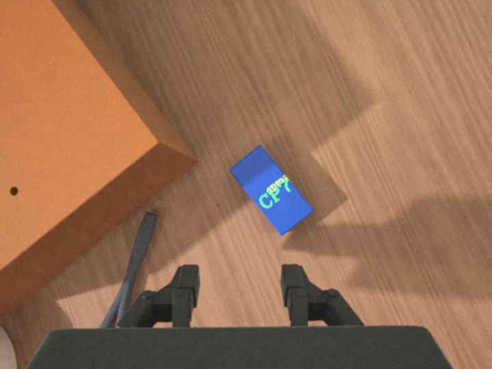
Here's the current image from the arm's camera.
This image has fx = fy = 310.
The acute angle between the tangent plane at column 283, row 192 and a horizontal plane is 0°.
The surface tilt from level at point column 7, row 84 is 0°.
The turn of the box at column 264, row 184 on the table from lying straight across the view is 51°.
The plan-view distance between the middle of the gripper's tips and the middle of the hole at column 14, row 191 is 4.4 inches.
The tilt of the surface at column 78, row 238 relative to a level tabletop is 90°.
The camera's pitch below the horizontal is 84°.
